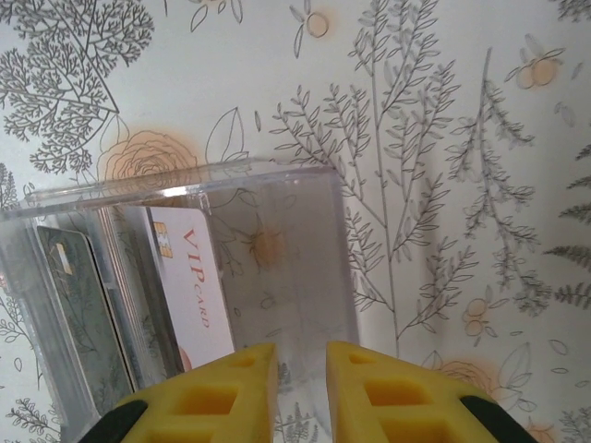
How far from the tips of my gripper is the thin credit card at column 66, row 248? [inches] Digits only.
4.4
